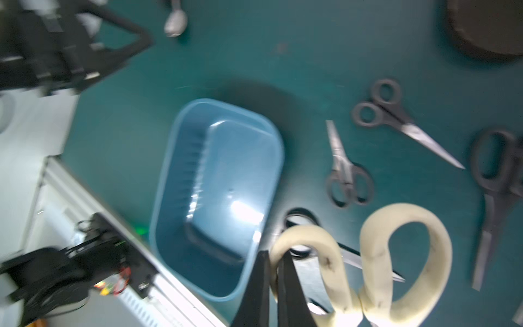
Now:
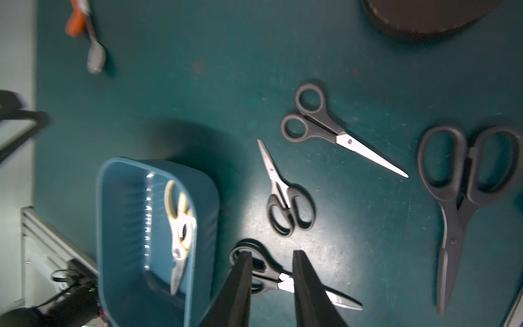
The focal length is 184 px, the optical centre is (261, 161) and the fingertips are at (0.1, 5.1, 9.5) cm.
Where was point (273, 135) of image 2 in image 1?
[343, 118]
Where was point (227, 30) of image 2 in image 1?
[314, 24]
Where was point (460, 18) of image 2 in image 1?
out of view
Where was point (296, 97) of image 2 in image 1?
[373, 89]
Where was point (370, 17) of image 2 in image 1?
[450, 35]
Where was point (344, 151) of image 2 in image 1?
[408, 140]
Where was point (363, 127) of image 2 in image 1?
[427, 122]
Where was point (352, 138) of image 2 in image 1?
[418, 130]
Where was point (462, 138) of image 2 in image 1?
[514, 141]
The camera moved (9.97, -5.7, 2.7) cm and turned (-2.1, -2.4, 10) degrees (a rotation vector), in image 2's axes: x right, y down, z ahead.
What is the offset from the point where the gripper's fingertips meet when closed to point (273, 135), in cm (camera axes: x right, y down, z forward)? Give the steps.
Same point in image 1: (343, 118)
Lens distortion: small
Without the rotation = (343, 118) rotated by (2.1, 2.4, -10) degrees = (344, 95)
Parallax in x = 344 - 273 = 71 px
Pixels from centre = 344 - 261 = 83 px
Depth = (focal length · move right - pixels from centre · move ahead) / parallax = (184 · 9.97 - 83 · 2.7) / 71 = (1834.48 - 224.1) / 71 = 1610.38 / 71 = 22.7 cm
Right of the camera ≈ 1.5 cm
Down from the camera ≈ -3.0 cm
Offset = (right, down, depth) - fingertips = (1.5, -3.0, 22.7) - (0.1, 5.1, 9.5) = (1.4, -8.1, 13.2) cm
Between the fingers? no
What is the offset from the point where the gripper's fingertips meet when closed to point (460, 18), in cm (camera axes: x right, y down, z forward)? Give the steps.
Same point in image 1: out of view, so can't triangulate
Depth by eye ≈ 14.6 cm
Right of the camera ≈ 15.9 cm
Down from the camera ≈ -10.7 cm
Offset = (right, down, depth) - fingertips = (15.9, -10.7, 14.6) - (0.1, 5.1, 9.5) = (15.8, -15.8, 5.1) cm
Between the fingers? no
